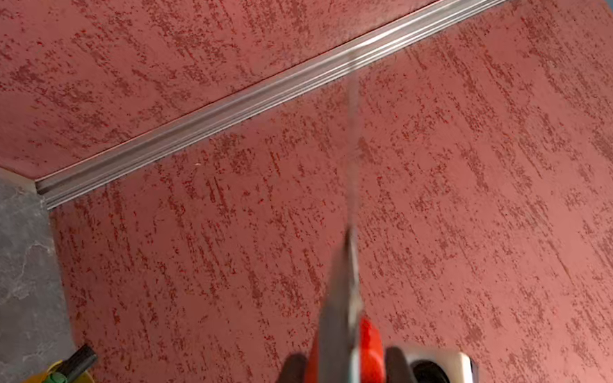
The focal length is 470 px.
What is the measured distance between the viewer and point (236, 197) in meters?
0.725

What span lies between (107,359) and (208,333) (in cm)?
13.6

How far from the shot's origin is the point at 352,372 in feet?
0.233

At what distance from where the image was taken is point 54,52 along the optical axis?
1.574 ft

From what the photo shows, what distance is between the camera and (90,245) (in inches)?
28.82

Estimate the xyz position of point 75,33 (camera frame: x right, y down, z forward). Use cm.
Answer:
(-22.7, -14.9, 46.6)

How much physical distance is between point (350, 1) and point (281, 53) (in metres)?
0.126

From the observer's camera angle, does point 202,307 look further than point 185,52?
Yes

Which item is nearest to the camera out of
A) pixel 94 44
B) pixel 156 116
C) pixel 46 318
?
pixel 94 44

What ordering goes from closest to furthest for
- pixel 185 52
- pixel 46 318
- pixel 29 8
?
pixel 29 8 < pixel 185 52 < pixel 46 318

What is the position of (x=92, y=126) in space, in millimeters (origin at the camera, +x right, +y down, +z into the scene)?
(-282, -86, 645)

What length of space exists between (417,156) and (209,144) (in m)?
0.322

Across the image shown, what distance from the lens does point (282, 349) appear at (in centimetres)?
67.9

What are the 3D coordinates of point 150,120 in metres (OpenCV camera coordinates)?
(-0.224, -0.101, 0.696)

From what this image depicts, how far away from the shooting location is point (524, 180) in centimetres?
68.7

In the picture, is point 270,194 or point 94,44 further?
point 270,194

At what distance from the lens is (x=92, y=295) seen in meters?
0.717

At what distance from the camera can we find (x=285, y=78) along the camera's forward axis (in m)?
0.721

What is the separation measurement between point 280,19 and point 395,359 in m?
0.548

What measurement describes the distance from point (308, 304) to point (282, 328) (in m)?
0.045

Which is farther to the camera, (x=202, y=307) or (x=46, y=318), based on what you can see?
(x=202, y=307)

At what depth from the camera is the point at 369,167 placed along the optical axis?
2.338ft

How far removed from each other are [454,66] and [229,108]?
0.366 metres
